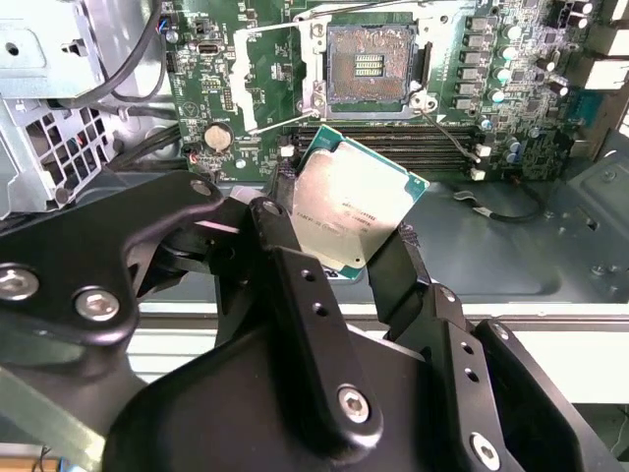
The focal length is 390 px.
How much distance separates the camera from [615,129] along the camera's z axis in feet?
0.840

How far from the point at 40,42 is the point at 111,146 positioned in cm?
13.2

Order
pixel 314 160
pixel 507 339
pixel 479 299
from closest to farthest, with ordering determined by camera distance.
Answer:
pixel 507 339
pixel 314 160
pixel 479 299

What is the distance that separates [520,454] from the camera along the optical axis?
92 millimetres

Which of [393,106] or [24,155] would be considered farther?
[393,106]

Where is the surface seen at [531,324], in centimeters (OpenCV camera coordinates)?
(11.4, 4.7, 20.1)

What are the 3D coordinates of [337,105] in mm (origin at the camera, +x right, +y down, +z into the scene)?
(18, -94, 286)

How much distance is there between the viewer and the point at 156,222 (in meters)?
0.089

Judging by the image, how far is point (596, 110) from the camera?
0.270m

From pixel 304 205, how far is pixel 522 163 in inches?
9.49

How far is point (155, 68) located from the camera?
0.288 metres

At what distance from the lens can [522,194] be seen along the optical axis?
0.990 ft

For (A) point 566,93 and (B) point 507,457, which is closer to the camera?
(B) point 507,457

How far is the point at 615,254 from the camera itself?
21.9 cm

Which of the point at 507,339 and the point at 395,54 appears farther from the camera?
the point at 395,54

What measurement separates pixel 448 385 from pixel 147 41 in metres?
0.244

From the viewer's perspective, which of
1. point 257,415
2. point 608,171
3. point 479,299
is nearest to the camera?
point 257,415

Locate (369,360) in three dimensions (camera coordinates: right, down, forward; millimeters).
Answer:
(12, 28, 86)

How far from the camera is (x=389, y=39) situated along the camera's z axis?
0.845 feet

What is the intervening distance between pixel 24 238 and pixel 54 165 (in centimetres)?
22.0

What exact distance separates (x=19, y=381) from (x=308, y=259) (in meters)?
0.060

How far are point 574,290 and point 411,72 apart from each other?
0.172 m

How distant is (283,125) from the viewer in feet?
0.971
